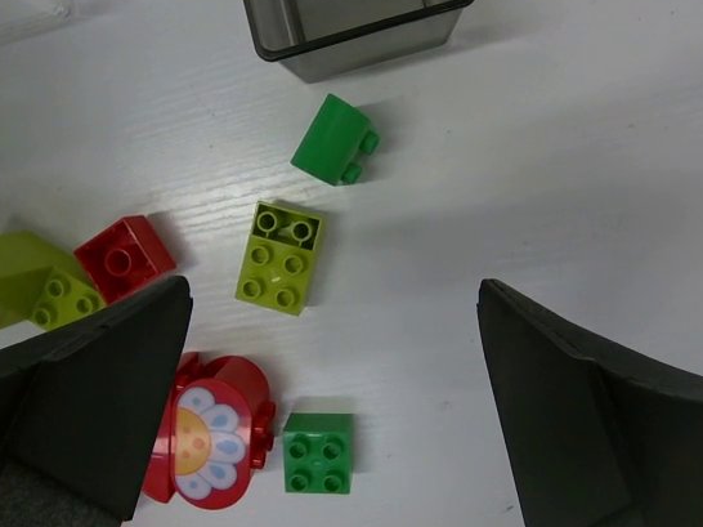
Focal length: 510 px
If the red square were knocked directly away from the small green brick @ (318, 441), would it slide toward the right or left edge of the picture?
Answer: left
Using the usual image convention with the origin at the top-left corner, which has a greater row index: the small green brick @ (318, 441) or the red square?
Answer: the small green brick
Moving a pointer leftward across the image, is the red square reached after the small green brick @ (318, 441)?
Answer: yes
